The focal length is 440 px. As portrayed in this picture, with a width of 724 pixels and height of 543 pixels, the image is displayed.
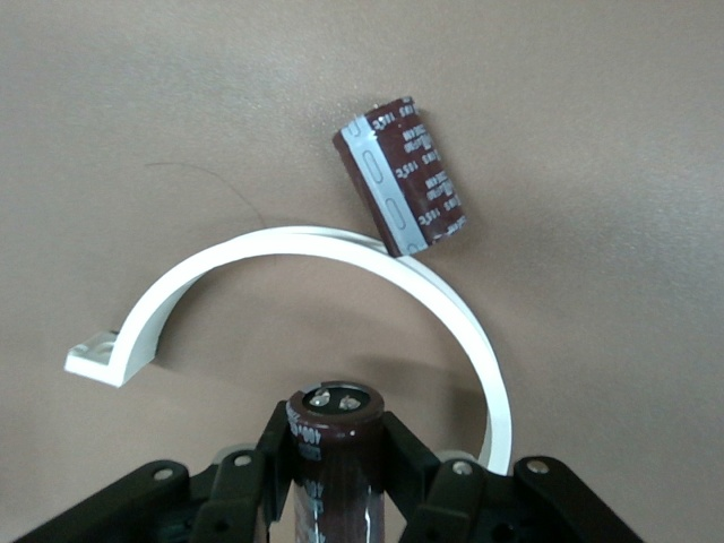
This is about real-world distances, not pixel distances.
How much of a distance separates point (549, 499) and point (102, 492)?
10.3cm

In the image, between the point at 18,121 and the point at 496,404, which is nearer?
the point at 496,404

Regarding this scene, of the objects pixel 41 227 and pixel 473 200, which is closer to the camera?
pixel 473 200

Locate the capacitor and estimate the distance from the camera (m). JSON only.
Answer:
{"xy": [336, 453], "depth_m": 0.124}

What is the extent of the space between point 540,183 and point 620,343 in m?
0.071

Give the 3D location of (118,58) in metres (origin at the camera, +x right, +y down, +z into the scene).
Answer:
(-0.095, -0.084, 0.168)

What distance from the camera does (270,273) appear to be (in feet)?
0.595

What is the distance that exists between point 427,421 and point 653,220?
0.118 m

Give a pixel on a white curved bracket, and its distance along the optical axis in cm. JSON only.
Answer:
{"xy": [339, 243], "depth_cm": 15.0}

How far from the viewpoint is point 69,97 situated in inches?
6.85

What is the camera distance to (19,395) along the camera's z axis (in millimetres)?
215

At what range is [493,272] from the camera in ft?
0.556

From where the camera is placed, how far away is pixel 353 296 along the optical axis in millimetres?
179

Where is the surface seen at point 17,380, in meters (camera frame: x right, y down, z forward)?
(-0.171, 0.051, 0.213)

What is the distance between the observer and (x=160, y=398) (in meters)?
0.205

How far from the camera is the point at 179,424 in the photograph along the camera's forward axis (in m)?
0.207

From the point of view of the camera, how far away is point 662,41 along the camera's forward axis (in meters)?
0.143

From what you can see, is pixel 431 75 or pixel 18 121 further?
pixel 18 121

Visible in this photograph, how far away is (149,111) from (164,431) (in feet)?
0.475
